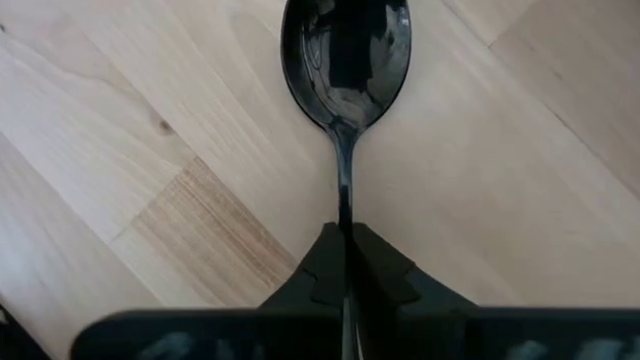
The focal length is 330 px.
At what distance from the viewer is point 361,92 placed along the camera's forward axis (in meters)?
0.100

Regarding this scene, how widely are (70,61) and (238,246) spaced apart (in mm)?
88

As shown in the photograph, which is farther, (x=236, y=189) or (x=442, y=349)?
(x=236, y=189)

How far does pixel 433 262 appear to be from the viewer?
0.108m

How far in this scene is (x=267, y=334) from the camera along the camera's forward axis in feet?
0.112

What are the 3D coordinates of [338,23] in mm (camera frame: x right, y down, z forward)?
(6, -47, 98)

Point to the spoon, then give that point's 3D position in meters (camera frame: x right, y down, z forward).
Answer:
(347, 58), at (0.008, -0.037, 0.099)

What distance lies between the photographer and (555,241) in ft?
0.347

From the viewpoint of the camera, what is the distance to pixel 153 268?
115mm

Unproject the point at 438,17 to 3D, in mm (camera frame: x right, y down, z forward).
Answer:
(38, -52, 105)

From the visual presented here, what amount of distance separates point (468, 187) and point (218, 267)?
0.289ft

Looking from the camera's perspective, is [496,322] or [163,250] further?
[163,250]

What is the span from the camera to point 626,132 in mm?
103

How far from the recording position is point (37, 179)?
0.385 feet

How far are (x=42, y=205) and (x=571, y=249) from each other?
0.183 m

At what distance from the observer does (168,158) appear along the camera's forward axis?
114mm
